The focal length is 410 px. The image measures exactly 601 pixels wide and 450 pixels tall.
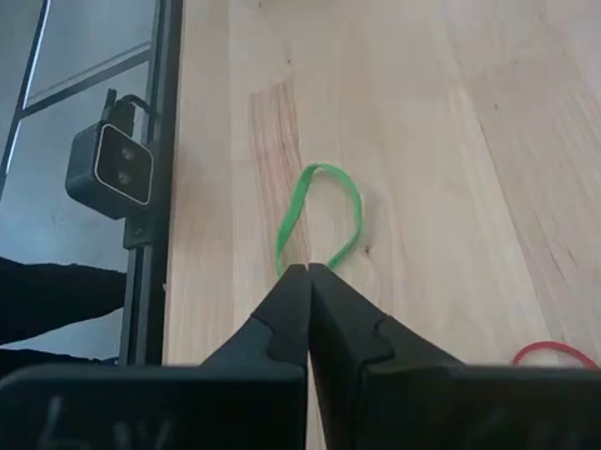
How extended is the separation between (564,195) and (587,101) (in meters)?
0.048

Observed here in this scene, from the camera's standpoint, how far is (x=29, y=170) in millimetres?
1818

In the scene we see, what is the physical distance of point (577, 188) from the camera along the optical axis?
0.599 feet

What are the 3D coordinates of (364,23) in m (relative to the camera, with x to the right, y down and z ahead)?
(0.040, -0.128, 0.262)

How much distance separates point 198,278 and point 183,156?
0.303ft

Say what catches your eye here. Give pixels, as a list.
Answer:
- green band [322, 219]

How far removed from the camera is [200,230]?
249 mm

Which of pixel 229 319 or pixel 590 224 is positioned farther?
pixel 229 319

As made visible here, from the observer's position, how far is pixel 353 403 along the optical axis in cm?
6.9

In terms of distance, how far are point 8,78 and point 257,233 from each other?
2784 millimetres

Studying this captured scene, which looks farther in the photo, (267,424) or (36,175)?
(36,175)

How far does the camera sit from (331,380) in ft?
0.266

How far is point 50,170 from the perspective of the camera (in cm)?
174.6

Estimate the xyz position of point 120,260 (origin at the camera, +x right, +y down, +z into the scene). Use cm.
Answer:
(-62.0, 12.3, 136.6)

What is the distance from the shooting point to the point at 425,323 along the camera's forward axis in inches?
7.24

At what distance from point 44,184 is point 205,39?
1.765 metres

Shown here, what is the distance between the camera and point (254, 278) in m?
0.223
